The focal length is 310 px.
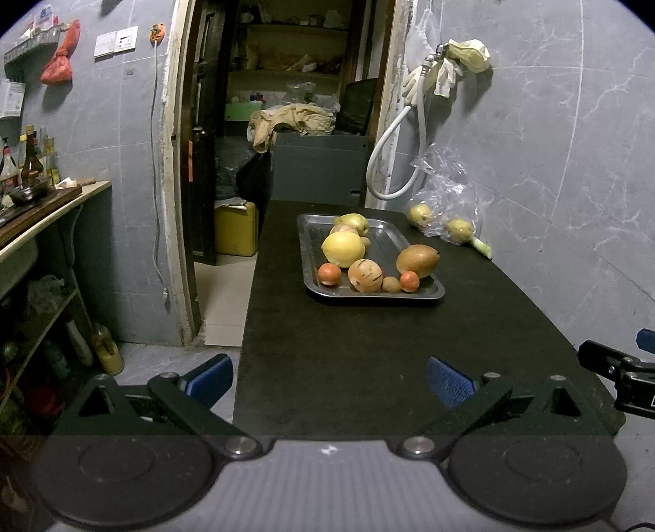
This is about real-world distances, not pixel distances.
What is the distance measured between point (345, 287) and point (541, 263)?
0.361 meters

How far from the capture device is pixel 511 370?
0.311m

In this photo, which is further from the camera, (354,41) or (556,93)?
(354,41)

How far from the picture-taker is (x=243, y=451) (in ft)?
0.177

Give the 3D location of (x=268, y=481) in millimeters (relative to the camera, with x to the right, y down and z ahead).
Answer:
(-11, 36, 46)

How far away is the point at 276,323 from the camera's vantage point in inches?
13.34

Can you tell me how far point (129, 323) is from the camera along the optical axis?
3.718 feet

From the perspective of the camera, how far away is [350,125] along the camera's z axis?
4.891 ft

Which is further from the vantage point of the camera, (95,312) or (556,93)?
(95,312)

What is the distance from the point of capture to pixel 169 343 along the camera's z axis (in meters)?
1.223

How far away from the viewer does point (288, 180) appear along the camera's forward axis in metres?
1.314

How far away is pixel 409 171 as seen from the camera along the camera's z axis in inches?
37.81

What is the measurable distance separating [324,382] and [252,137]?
68.18 inches

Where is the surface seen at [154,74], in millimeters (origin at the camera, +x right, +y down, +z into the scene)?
(-558, -663, 670)

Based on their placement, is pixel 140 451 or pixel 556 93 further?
pixel 556 93

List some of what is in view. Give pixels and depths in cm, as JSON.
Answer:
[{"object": "black table", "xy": [368, 368], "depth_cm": 29.8}]

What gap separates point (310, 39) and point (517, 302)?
2147 millimetres

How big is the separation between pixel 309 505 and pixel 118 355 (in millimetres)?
1343
